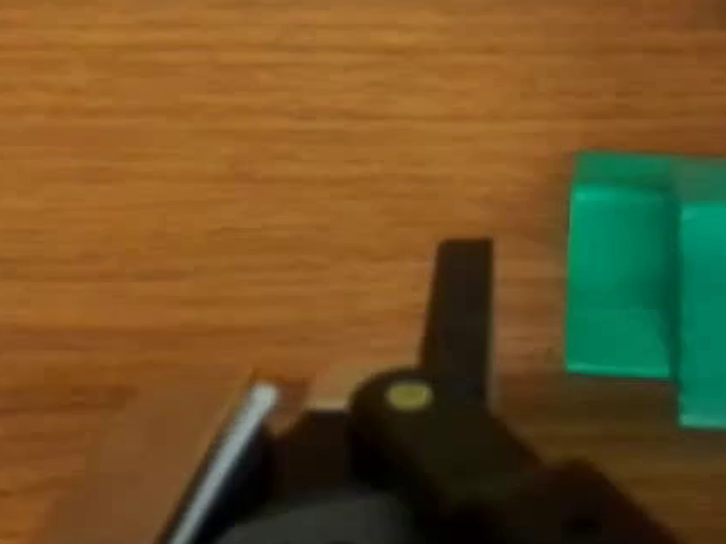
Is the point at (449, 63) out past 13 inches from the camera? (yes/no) no
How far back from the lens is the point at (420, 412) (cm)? 11.8 centimetres
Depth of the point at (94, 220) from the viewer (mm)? 226 millimetres
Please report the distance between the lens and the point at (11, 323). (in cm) 23.4 centimetres
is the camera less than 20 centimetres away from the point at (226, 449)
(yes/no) yes
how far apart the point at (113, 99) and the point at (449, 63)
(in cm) 5.8 centimetres
